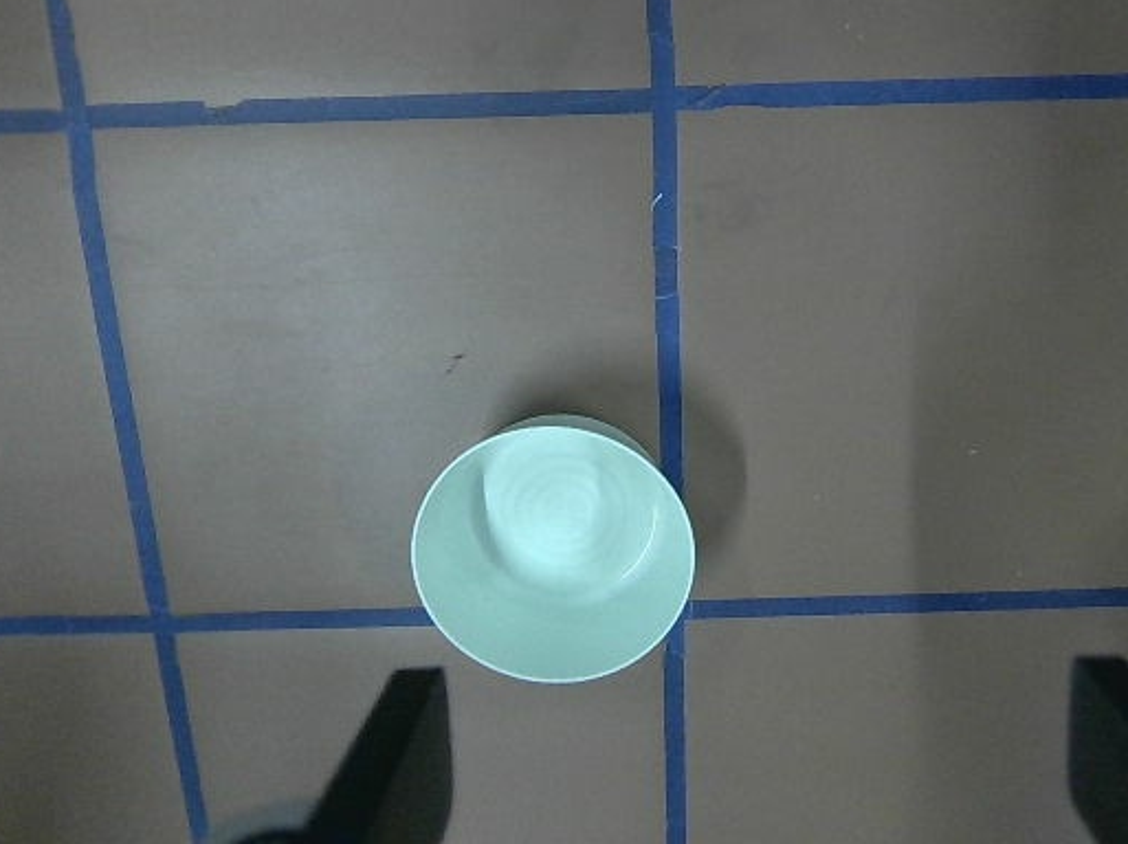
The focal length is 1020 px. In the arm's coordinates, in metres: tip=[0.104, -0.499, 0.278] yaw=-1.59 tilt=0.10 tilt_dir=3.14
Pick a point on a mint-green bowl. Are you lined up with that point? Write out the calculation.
Mint-green bowl: at (553, 557)
Spot straight below the gripper: (704, 309)
Error right in the picture ≈ -0.072 m
Error up in the picture ≈ -0.117 m
Picture right, in the arm's axes = (cos(yaw), sin(yaw)) = (cos(-1.59), sin(-1.59)) = (-0.019, -1.000)
Picture up, in the arm's axes = (-sin(yaw), cos(yaw)) = (1.000, -0.019)
Move = error right × picture right + error up × picture up = -0.072 × (-0.019, -1.000) + (-0.117) × (1.000, -0.019) = (-0.116, 0.074) m
New position = tip + move = (0.104, -0.499) + (-0.116, 0.074) = (-0.012, -0.425) m
Length of the move = √((-0.116)² + 0.074²) = 0.138 m
Lined up (within 0.02 m)? 0.138 ≥ 0.02, so no
